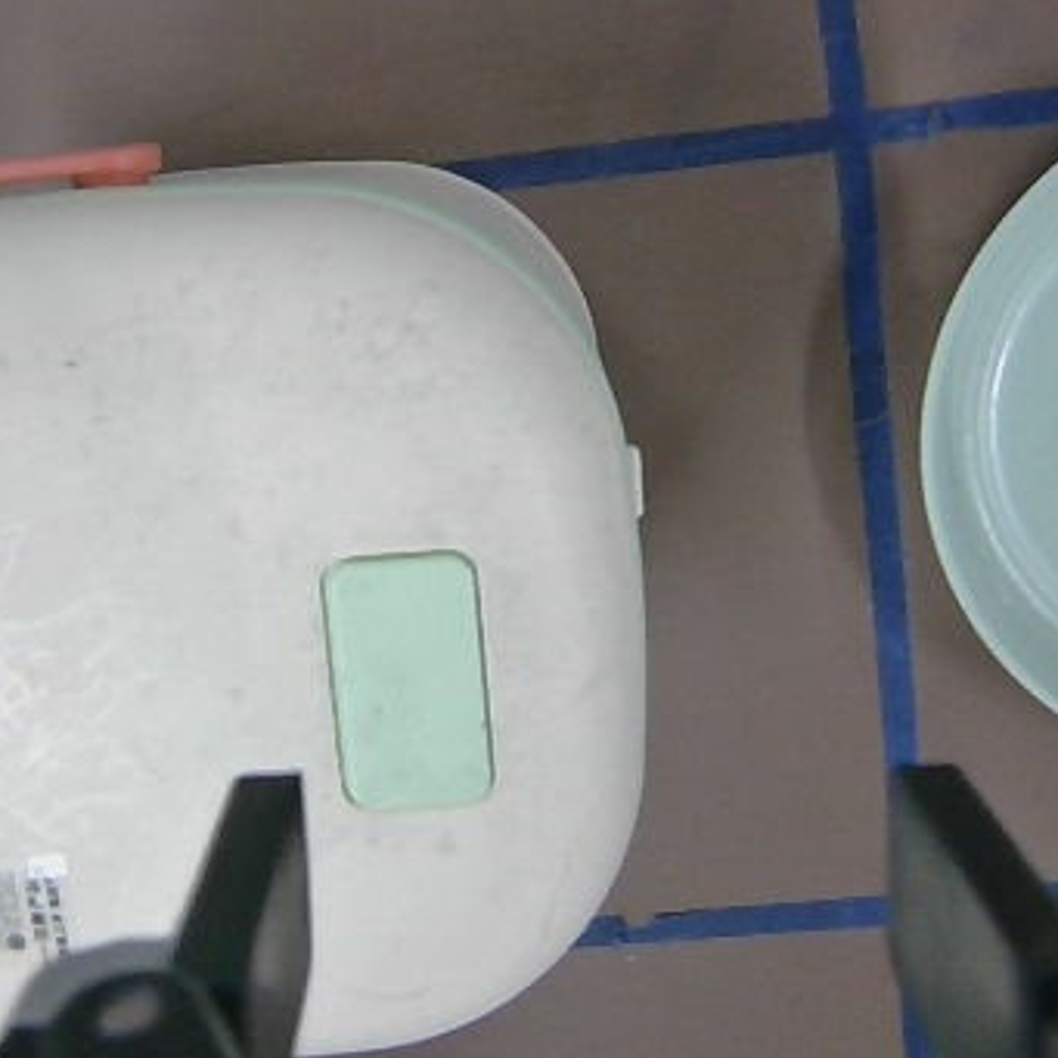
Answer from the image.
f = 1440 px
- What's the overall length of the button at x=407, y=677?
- Around 1.8 in, longest side.
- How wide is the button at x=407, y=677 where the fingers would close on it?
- Probably around 1.0 in.
